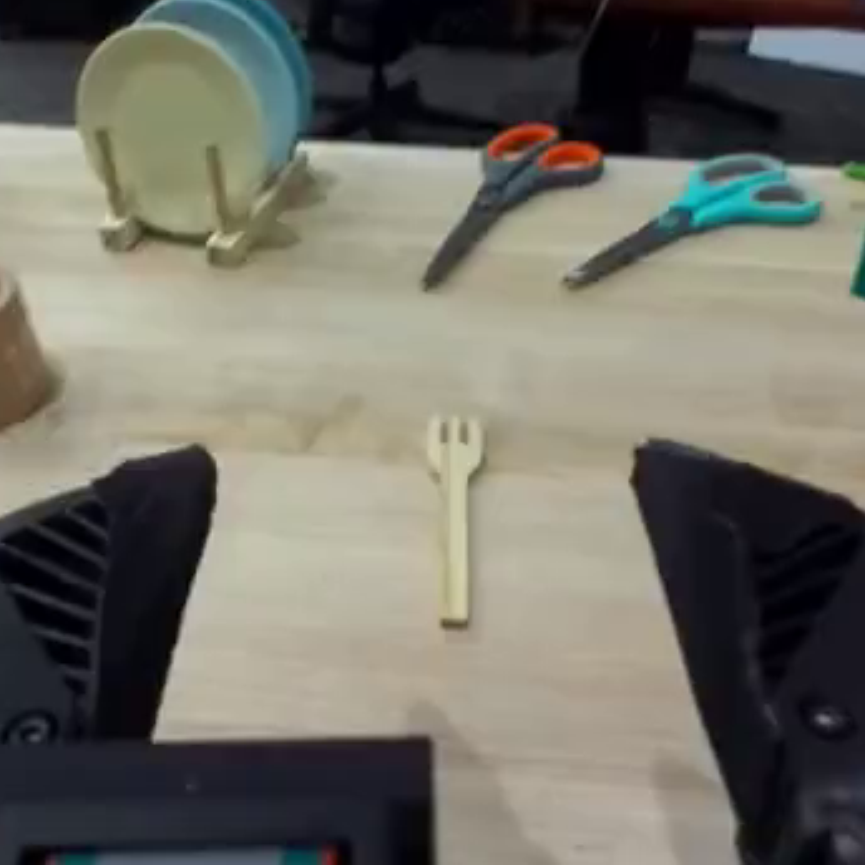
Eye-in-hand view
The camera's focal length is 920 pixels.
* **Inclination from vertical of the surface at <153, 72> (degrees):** 12
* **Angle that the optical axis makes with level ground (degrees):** 43
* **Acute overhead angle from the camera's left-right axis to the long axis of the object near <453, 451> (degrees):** 84
